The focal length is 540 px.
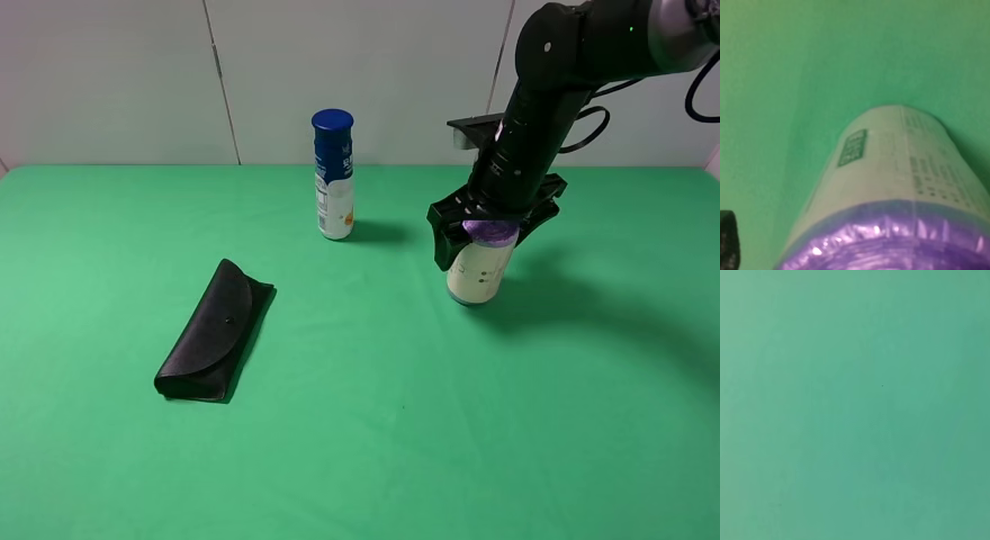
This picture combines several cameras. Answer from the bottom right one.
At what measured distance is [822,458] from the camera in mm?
376

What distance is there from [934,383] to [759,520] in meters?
0.154

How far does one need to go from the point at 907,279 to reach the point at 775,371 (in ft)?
0.452

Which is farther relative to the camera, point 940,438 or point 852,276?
point 852,276

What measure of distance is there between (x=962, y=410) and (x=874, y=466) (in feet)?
0.248

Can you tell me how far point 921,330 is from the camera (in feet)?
1.400

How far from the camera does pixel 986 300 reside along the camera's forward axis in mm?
436

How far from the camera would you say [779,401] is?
0.405 m

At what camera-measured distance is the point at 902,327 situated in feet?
1.412

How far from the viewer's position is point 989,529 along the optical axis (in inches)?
13.21

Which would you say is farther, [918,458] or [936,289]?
[936,289]

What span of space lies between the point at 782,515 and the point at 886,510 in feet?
0.218

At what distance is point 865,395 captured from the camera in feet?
1.312

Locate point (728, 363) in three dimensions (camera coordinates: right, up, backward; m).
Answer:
(-0.096, 0.032, -0.429)

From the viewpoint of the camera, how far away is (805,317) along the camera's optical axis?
0.446 meters

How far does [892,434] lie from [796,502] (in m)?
0.080

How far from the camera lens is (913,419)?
0.384m

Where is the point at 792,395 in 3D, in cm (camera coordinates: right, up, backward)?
(-4.5, 0.7, -40.7)

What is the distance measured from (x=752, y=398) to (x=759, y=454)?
48 mm

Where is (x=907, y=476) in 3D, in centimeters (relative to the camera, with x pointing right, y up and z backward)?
(3.5, -4.7, -36.1)

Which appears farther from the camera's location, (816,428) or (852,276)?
(852,276)
